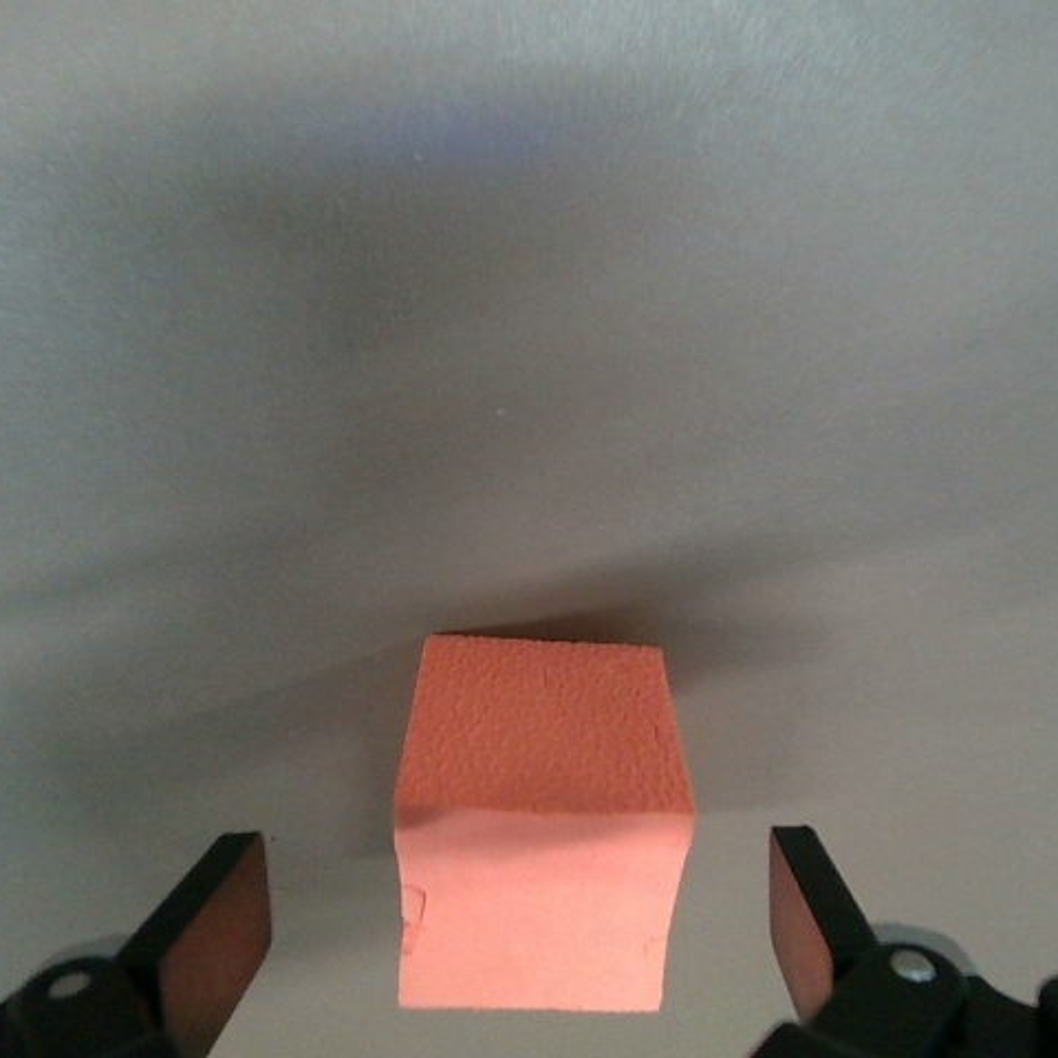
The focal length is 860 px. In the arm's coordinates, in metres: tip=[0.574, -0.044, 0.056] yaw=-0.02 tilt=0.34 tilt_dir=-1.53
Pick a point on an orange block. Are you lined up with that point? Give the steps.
Orange block: at (543, 799)
Spot straight below the gripper: (520, 842)
Gap right in the image ≈ 0.005 m
Gap up in the image ≈ 0.011 m
Image right, in the arm's axes = (cos(yaw), sin(yaw)) = (cos(-0.02), sin(-0.02)) = (1.000, -0.020)
Image up, in the arm's axes = (-sin(yaw), cos(yaw)) = (0.020, 1.000)
Move = gap right · image right + gap up · image up = 0.005 · (1.000, -0.020) + 0.011 · (0.020, 1.000) = (0.005, 0.011) m
New position = tip + move = (0.574, -0.044) + (0.005, 0.011) = (0.579, -0.033) m
Distance to move = √(0.005² + 0.011²) = 0.012 m
Lined up (within 0.02 m)? 0.012 < 0.02, so yes
